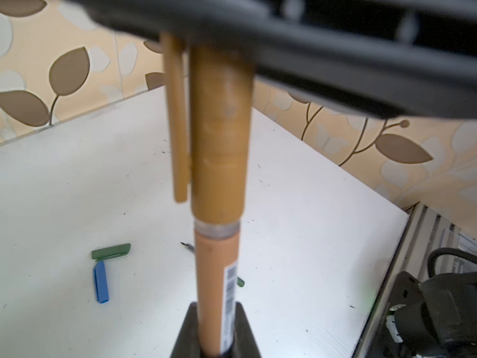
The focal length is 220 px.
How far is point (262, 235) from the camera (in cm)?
41.7
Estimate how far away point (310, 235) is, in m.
0.431
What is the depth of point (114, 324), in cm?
30.6
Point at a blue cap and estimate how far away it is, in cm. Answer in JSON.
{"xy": [100, 284], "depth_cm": 32.3}
